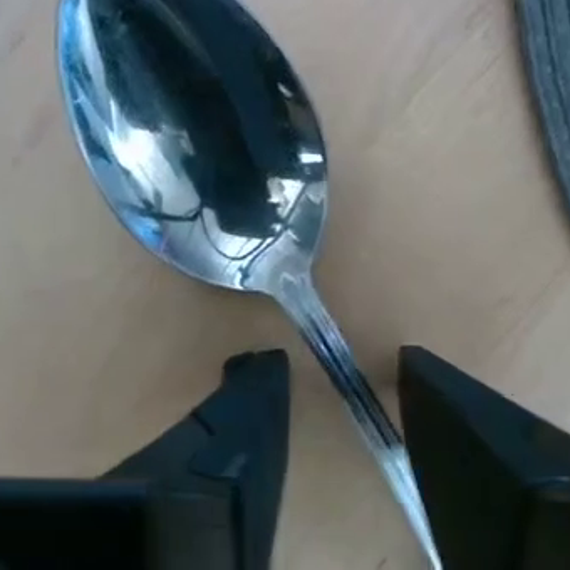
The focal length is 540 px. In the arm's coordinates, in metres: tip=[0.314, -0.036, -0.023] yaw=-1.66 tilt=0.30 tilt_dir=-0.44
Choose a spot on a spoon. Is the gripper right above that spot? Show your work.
Spoon: pixel (193, 119)
Spot straight below the gripper: (324, 368)
Offset right in the picture ≈ -0.024 m
Offset up in the picture ≈ 0.043 m
Picture right, in the arm's axes = (cos(yaw), sin(yaw)) = (cos(-1.66), sin(-1.66)) = (-0.089, -0.996)
Picture up, in the arm's axes = (-sin(yaw), cos(yaw)) = (0.996, -0.089)
Move = offset right × picture right + offset up × picture up = -0.024 × (-0.089, -0.996) + 0.043 × (0.996, -0.089) = (0.045, 0.020) m
New position = tip + move = (0.314, -0.036) + (0.045, 0.020) = (0.359, -0.016) m
Distance to move = √(0.045² + 0.020²) = 0.049 m
Lined up (within 0.02 m)? 0.049 ≥ 0.02, so no
